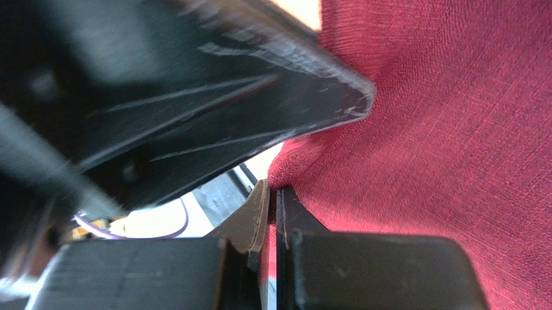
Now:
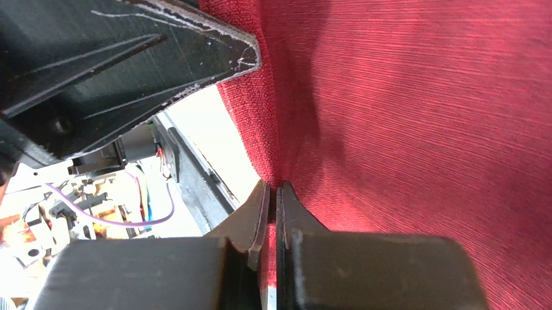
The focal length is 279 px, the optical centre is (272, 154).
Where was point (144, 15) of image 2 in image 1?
moved
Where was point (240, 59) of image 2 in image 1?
moved
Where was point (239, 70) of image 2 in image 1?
moved
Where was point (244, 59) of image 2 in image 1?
moved
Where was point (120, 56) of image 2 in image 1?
moved
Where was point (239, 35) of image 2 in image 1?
moved
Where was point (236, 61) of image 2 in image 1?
moved
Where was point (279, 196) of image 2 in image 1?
on the gripper
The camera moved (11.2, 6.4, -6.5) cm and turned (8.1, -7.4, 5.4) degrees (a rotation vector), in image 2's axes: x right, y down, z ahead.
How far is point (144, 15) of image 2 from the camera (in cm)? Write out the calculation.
Match in image 1: it moved, so can't triangulate
Estimated depth ≈ 8.1 cm
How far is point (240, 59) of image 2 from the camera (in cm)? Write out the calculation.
Match in image 1: it moved, so can't triangulate
Estimated depth ≈ 10.3 cm
